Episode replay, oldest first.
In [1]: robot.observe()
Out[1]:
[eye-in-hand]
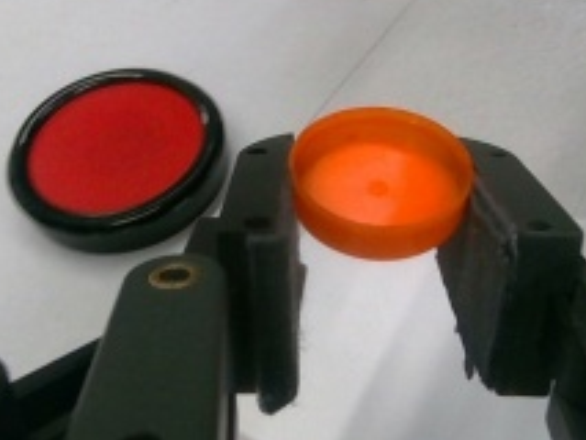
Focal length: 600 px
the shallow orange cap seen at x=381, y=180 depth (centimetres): 8.6
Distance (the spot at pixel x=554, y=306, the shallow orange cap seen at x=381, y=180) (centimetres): 2.9
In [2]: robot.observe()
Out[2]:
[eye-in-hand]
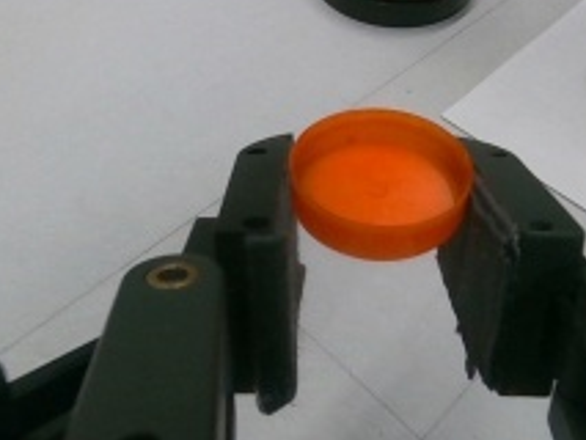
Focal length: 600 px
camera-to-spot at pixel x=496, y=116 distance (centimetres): 21.1
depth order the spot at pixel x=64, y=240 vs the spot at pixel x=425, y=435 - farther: spot at pixel x=64, y=240
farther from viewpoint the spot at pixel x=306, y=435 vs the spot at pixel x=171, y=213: spot at pixel x=171, y=213
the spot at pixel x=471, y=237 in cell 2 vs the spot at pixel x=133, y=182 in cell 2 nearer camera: spot at pixel x=471, y=237 in cell 2
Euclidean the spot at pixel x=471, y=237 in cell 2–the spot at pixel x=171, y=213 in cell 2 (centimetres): 11.5
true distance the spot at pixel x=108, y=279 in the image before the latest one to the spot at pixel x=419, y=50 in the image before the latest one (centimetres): 14.1
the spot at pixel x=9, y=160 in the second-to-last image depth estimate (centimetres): 19.5
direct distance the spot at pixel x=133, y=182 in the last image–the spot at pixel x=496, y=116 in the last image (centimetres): 12.7
